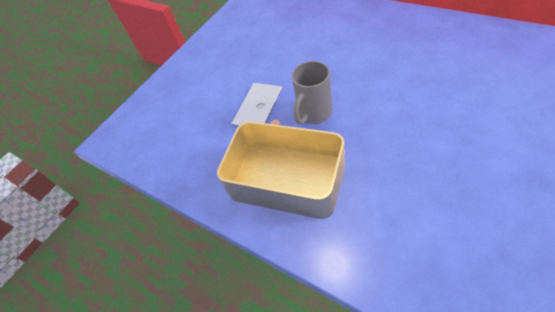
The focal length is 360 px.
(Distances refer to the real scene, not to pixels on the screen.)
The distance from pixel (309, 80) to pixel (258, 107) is 12.5 centimetres.
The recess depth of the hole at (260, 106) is 0.4 centimetres.
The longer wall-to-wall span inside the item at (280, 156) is 18.8 centimetres.
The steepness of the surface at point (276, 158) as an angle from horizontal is 0°.
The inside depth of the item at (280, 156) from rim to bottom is 6.6 centimetres.
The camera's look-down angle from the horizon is 53°.
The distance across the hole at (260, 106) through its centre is 1.9 centimetres.
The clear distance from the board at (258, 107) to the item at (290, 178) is 3.3 centimetres.
